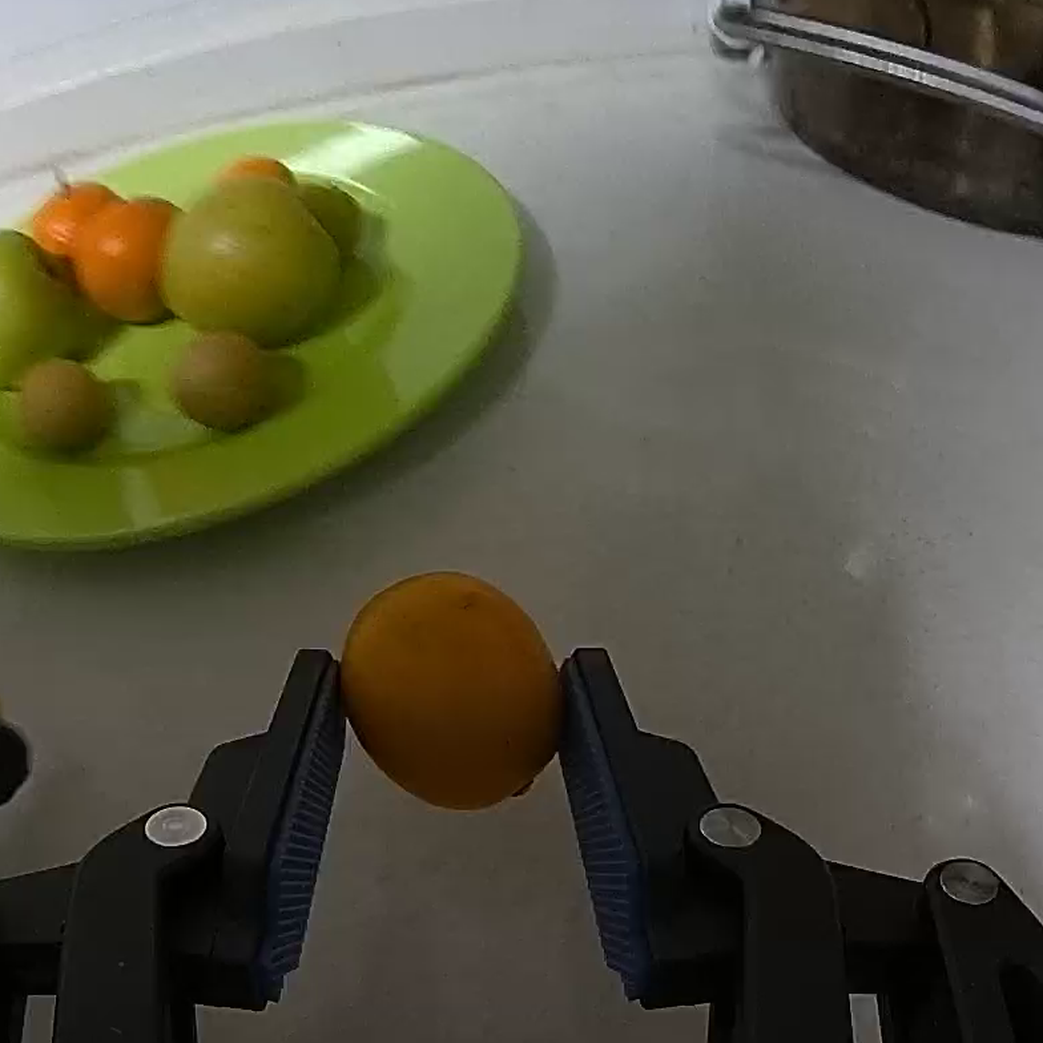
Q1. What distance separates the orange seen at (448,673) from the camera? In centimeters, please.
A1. 10.5 centimeters

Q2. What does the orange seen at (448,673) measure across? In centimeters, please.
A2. 2.9 centimeters

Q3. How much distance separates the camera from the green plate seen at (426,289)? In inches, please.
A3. 9.4 inches

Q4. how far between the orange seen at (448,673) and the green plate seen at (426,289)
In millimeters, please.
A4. 154 millimeters

